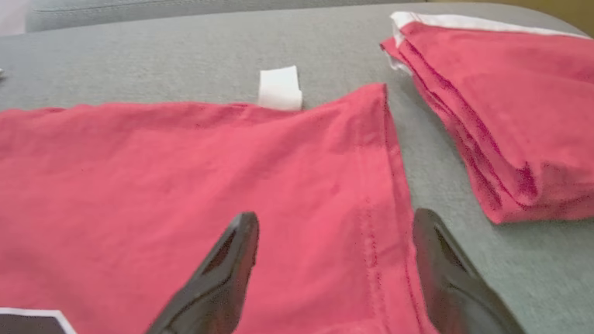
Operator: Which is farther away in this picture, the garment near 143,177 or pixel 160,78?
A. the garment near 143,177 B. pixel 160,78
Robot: B
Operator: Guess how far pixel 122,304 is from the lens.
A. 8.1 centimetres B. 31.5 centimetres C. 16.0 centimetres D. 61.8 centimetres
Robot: C
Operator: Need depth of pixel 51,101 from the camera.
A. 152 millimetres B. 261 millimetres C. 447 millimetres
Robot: B
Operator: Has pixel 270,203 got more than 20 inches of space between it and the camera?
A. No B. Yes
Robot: A
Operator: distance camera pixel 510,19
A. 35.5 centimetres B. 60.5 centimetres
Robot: A
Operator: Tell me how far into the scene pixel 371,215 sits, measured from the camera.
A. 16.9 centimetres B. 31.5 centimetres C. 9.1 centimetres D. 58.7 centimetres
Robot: A
